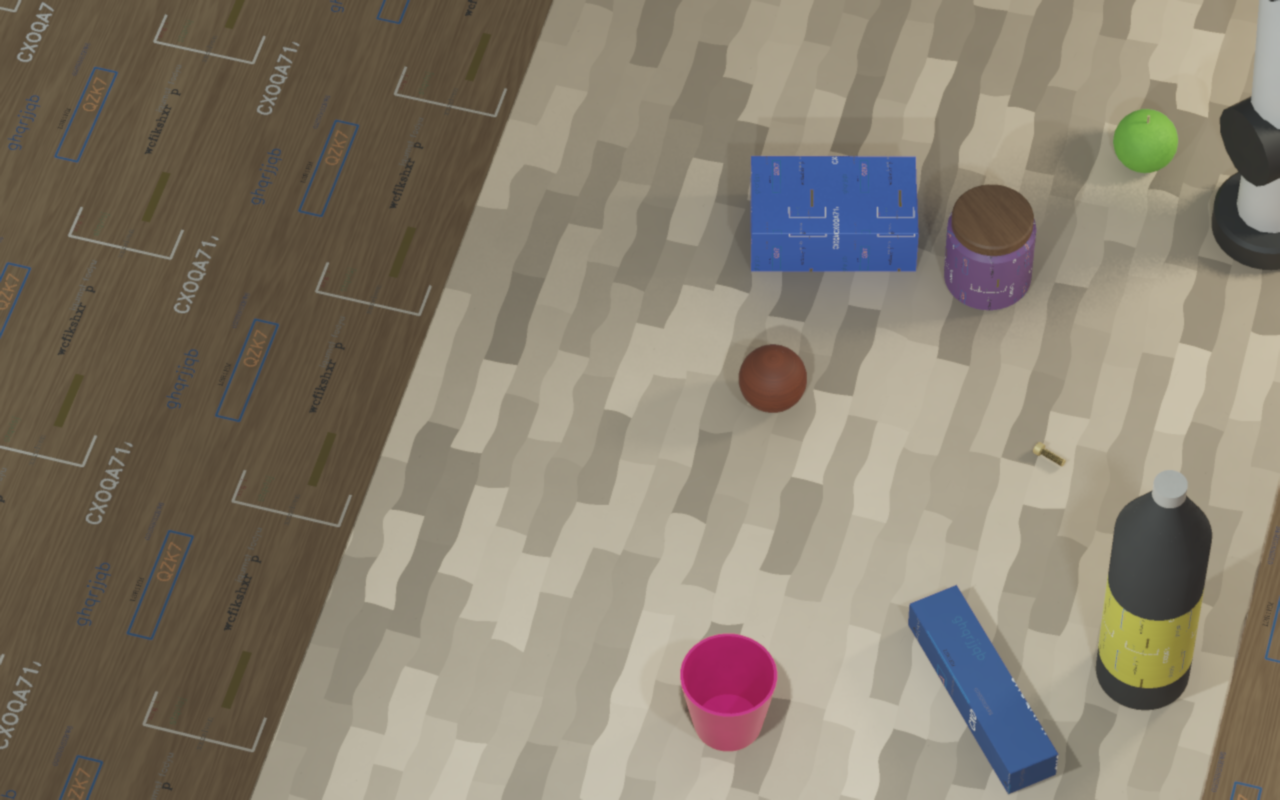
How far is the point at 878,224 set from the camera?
4678 millimetres

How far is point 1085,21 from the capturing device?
4906 mm

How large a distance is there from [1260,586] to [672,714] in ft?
3.585

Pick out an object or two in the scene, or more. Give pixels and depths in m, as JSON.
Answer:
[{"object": "ball", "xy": [772, 378], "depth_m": 4.575}, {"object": "box", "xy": [834, 213], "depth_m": 4.686}]

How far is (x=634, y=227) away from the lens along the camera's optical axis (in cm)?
475.7

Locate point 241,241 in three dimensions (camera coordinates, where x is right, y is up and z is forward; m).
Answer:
(-0.467, 0.186, 5.582)

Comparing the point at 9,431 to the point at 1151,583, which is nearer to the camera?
the point at 1151,583

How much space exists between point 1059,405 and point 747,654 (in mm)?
452

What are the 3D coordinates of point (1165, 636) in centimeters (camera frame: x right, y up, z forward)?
(47.7, -21.5, 432.4)

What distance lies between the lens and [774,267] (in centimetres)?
471.8

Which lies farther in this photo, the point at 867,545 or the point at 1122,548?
the point at 867,545

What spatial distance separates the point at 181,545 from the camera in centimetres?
533.8

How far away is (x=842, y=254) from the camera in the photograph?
185.01 inches

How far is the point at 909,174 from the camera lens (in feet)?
15.462

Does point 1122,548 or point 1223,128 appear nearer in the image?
point 1122,548

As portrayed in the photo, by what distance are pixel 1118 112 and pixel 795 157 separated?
0.353 meters

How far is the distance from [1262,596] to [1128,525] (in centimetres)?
108.0

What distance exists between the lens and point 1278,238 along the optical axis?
4.699 m
